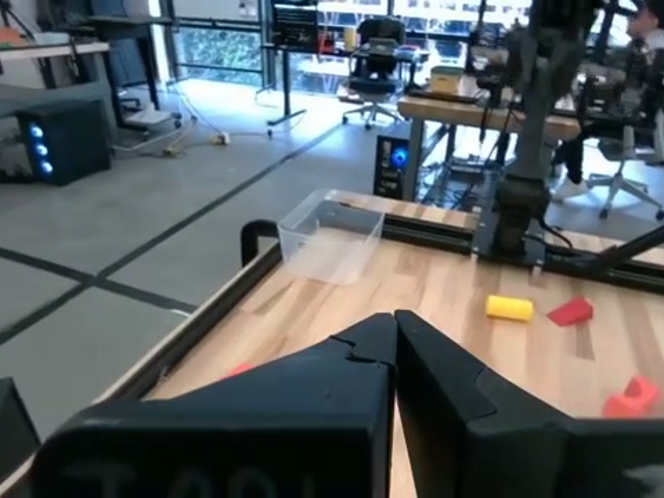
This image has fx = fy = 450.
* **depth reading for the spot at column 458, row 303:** 0.68 metres
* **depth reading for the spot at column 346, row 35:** 4.08 metres
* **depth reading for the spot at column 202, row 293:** 2.06 metres
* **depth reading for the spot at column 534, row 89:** 0.50 metres
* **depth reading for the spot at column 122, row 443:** 0.04 metres
